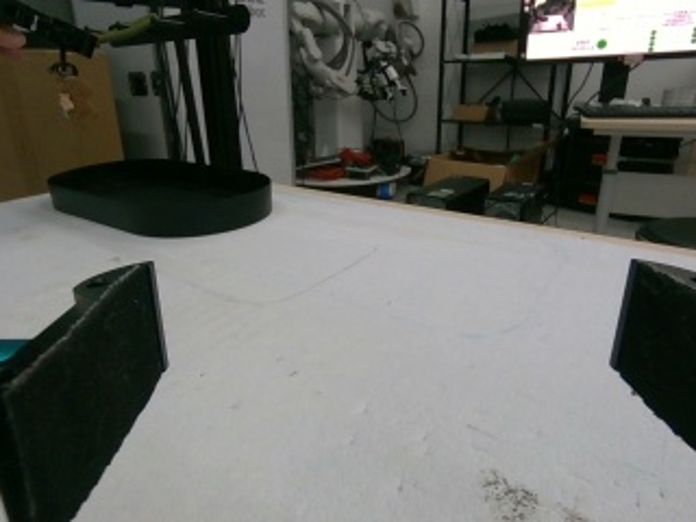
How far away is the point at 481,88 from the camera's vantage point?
312.7cm

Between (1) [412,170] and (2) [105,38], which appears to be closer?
(2) [105,38]

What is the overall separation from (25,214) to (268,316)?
39.4 cm

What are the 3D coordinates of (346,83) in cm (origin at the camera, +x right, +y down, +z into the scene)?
(-0.7, -107.0, 284.9)

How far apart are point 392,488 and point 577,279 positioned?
0.217m

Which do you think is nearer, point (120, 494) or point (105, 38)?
point (120, 494)

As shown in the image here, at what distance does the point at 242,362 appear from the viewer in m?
0.237

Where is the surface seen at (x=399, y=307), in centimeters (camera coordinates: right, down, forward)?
(3.1, 2.8, 28.7)

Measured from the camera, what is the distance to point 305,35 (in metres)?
2.642

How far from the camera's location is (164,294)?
0.312 m

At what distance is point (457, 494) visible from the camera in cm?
16.0

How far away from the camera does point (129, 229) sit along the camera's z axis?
43.4cm

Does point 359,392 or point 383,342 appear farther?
point 383,342

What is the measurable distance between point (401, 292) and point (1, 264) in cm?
32.0

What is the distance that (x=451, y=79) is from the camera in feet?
10.524

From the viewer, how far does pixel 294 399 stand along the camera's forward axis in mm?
209

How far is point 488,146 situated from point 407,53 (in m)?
0.823
